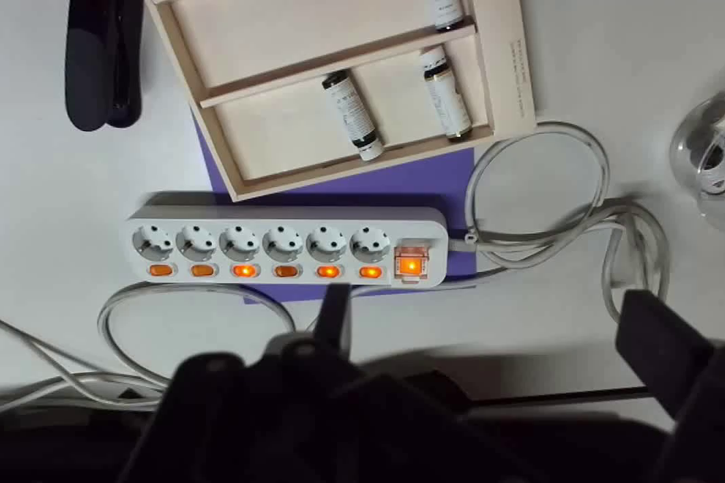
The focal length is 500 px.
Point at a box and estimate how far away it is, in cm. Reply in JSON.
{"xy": [256, 50], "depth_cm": 43.5}
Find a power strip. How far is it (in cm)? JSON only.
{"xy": [192, 244], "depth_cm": 50.1}
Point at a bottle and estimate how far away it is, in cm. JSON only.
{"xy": [338, 86], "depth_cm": 42.9}
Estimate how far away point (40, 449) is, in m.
0.596
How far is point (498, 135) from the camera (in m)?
0.443
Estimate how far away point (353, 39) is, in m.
0.431
